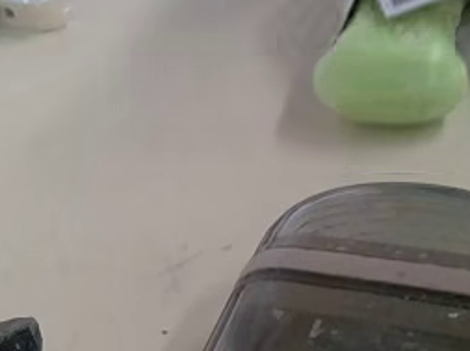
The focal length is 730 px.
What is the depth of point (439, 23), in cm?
22.2
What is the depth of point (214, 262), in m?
0.203
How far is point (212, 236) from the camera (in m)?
0.212
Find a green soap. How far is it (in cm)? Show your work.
Position in the image: (392, 69)
Endpoints: (329, 53), (464, 64)
Size in pixels = sqrt((464 - 329)^2 + (64 - 53)^2) = 135 px
Physical size ≈ 4.1 cm
Distance = focal length * physical size / size in pixels = 730 * 4.1 / 135 = 22.2 cm
